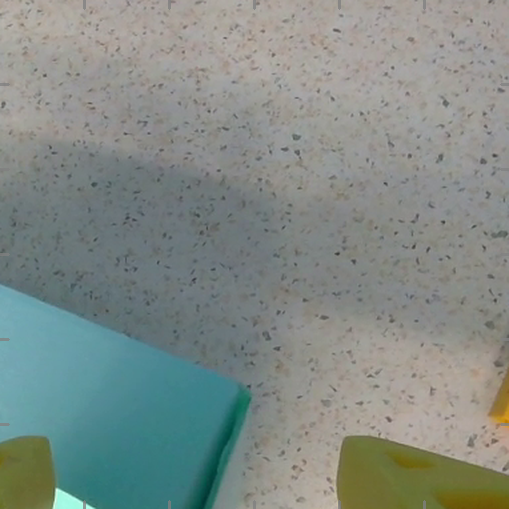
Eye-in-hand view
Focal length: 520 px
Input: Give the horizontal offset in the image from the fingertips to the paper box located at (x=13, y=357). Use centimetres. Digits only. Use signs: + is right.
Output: -4.8
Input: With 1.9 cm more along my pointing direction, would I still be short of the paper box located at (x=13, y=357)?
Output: yep
